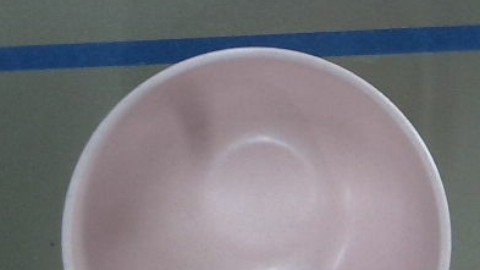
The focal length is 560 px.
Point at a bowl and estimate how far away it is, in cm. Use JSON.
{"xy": [257, 225], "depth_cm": 21.8}
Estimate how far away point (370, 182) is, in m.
0.200
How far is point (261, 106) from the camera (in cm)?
20.6
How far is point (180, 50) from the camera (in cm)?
22.7
